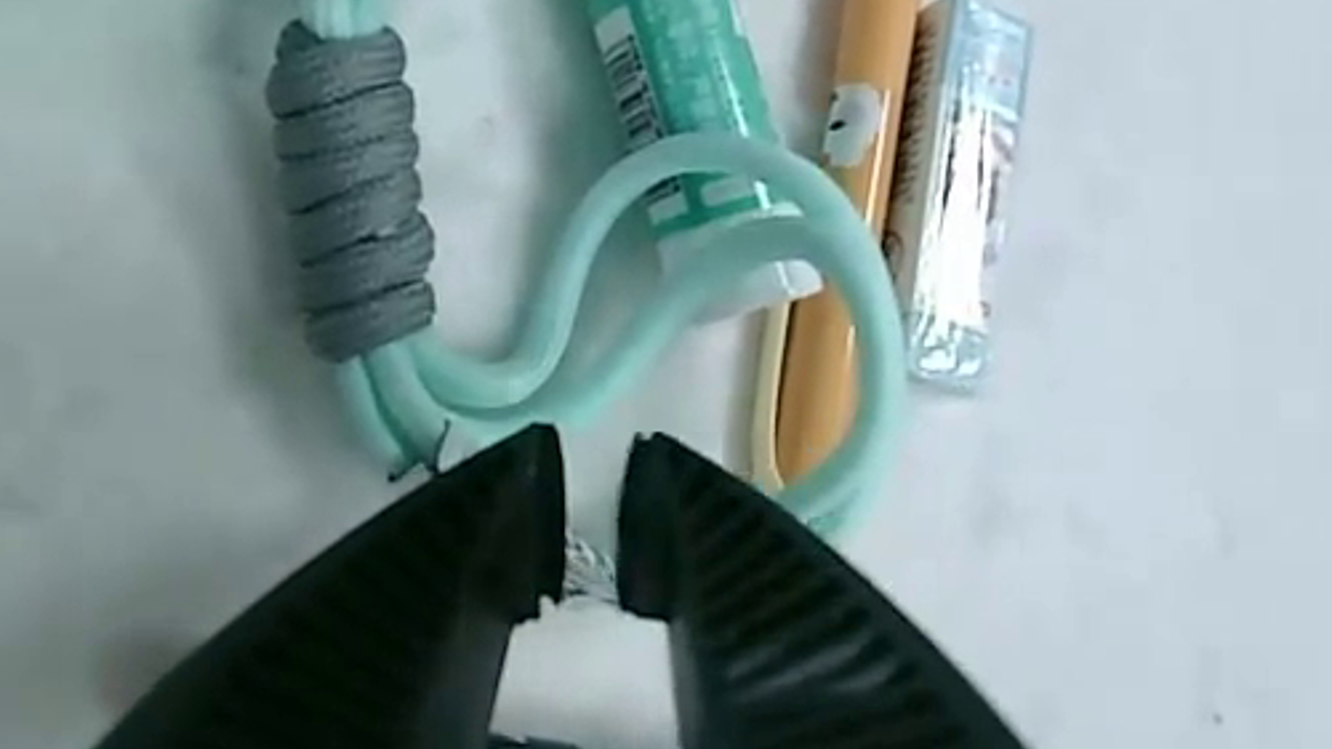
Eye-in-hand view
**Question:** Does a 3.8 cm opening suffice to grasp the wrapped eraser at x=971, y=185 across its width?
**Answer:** Yes

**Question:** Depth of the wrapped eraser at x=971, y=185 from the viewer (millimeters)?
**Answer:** Approximately 174 mm

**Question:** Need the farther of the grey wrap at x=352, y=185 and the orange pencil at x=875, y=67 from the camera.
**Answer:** The orange pencil

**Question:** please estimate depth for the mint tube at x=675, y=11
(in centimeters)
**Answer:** Approximately 14.9 cm

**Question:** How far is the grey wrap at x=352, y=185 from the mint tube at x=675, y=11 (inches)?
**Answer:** Approximately 1.9 in

